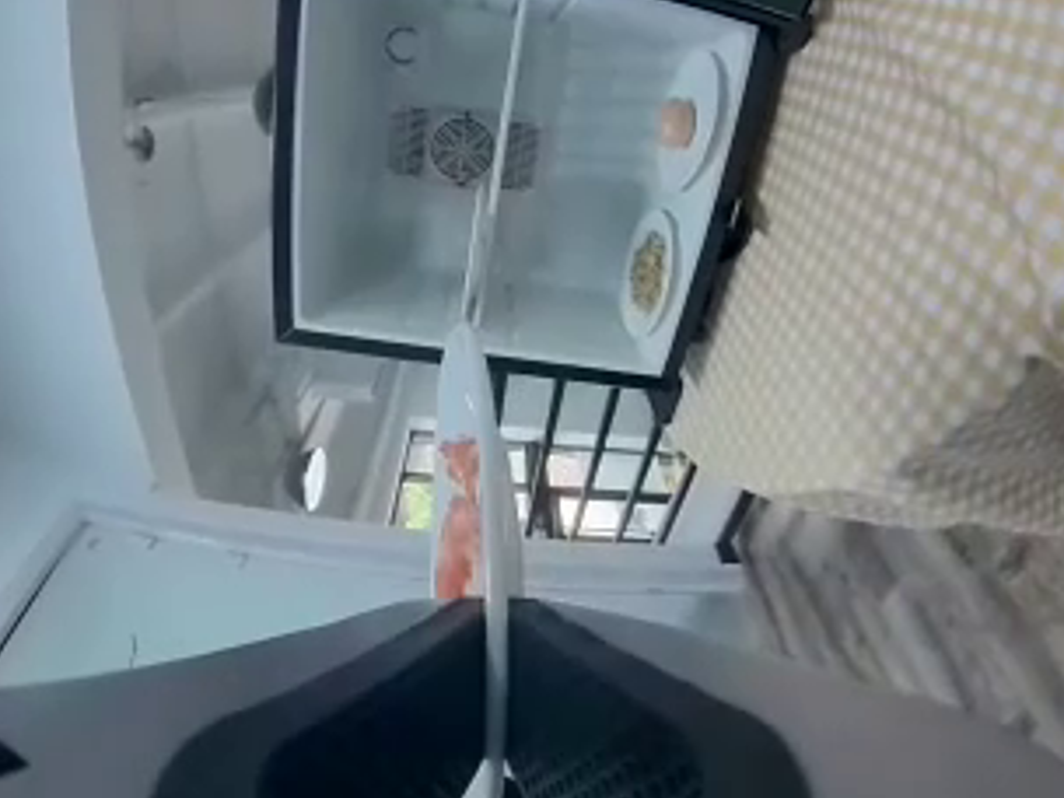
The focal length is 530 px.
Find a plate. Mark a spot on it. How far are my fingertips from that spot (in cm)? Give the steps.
Where the fingertips would meet: at (472, 607), depth ≈ 10.7 cm
Plate: at (659, 222), depth ≈ 58.9 cm
Forward = object depth - fingertip depth = 58.9 - 10.7 = 48.2 cm
Right of the fingertips ≈ 18.5 cm
Down from the fingertips ≈ -21.0 cm
Total distance = √(forward² + right² + down²) = √(48.2² + 18.5² + (-21.0)²) = 55.7 cm
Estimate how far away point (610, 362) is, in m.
0.604
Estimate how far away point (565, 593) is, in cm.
183.8
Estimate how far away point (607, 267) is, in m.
0.751
